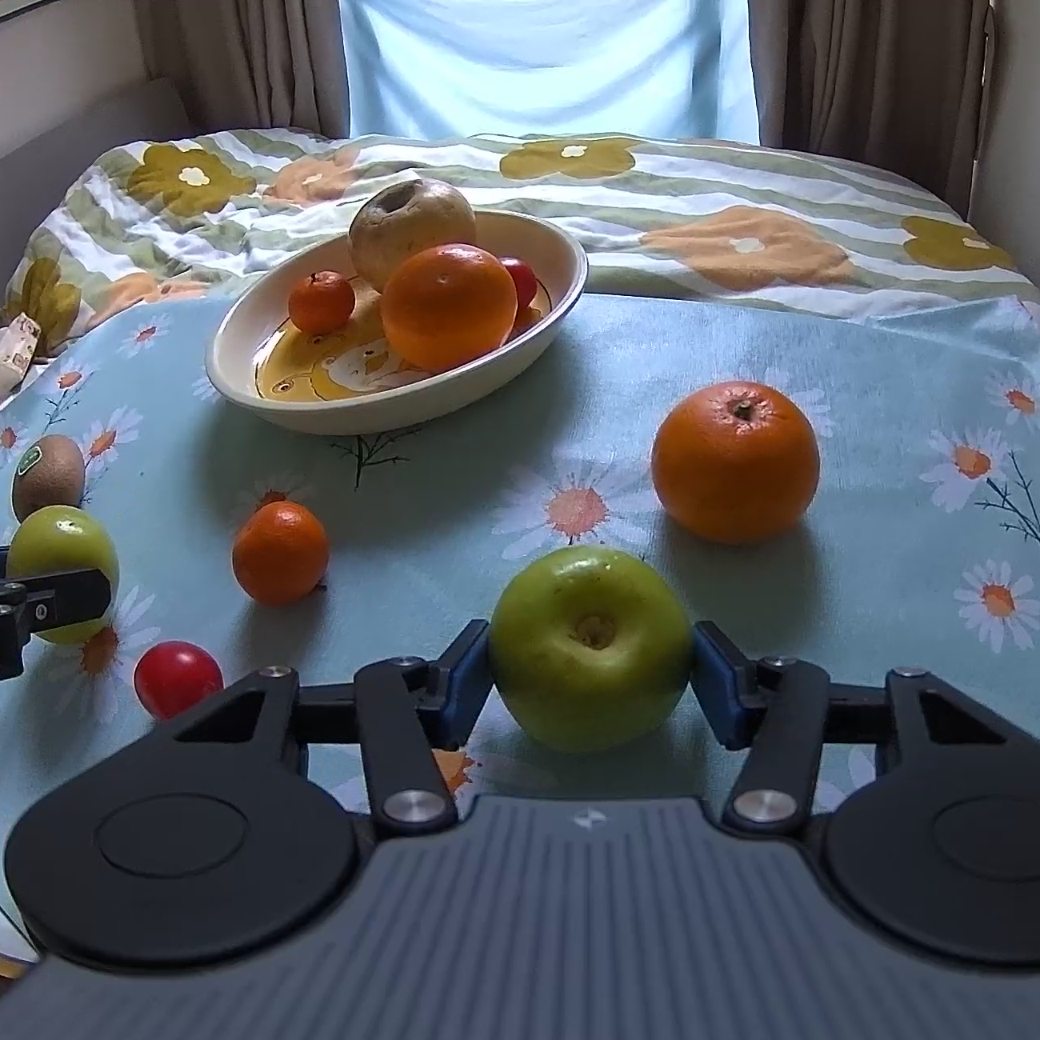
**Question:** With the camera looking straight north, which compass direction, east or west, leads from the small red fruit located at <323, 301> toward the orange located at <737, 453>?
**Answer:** East.

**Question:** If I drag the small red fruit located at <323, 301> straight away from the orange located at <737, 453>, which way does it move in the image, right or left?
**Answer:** Left.

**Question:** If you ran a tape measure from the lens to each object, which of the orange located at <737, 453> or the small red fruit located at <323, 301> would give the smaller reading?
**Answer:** The orange.

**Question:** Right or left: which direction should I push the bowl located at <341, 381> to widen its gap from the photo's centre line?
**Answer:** Left.

